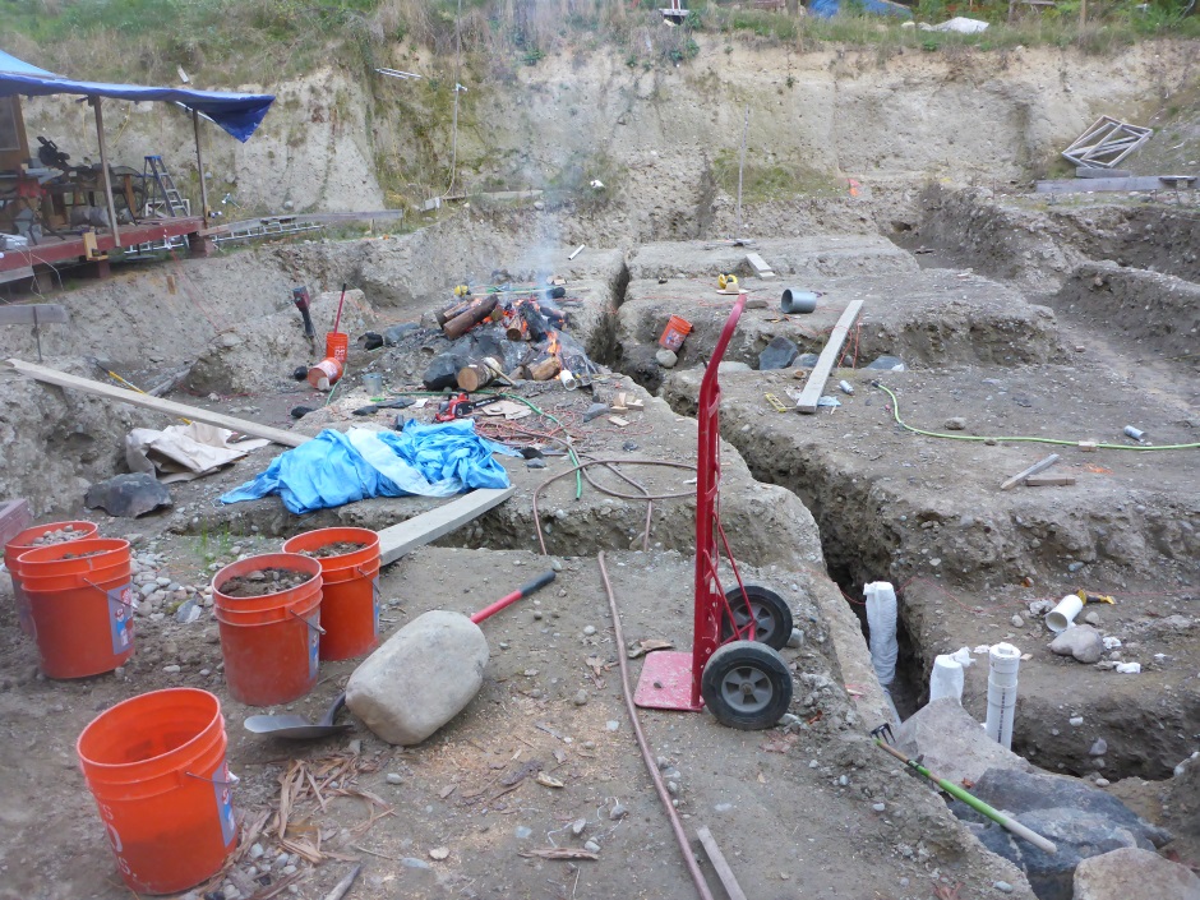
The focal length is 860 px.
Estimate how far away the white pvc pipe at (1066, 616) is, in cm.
548.8
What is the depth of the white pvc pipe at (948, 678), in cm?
485.5
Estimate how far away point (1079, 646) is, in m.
5.22
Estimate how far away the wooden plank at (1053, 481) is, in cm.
624.6
